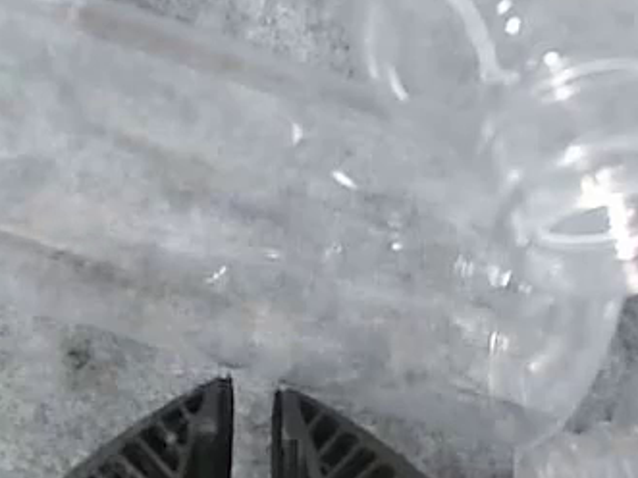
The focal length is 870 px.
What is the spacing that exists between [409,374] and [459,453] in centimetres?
1.5

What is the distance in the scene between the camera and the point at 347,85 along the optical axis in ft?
0.50

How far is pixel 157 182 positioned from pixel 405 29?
51 mm

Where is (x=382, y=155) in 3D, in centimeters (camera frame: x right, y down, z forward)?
(1.1, -1.4, 14.8)

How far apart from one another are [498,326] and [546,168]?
2.6 centimetres

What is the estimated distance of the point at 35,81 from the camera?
0.476 ft

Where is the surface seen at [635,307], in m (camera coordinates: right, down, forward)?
(0.056, 0.012, 0.153)

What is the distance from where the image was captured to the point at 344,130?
0.15 meters

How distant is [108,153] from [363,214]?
43 millimetres

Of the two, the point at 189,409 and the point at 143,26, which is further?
the point at 143,26

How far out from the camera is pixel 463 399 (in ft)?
0.45

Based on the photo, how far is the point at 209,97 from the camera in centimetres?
14.8

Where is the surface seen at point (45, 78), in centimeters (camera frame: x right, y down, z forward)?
(-4.5, -2.7, 14.5)

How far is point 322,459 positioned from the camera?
117 millimetres

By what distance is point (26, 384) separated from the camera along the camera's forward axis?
14.2 centimetres

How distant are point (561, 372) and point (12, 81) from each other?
10.2cm

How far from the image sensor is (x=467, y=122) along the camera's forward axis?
5.93 inches

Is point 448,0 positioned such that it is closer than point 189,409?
No

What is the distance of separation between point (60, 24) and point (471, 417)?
9.4cm

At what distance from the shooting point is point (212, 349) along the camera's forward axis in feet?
0.47
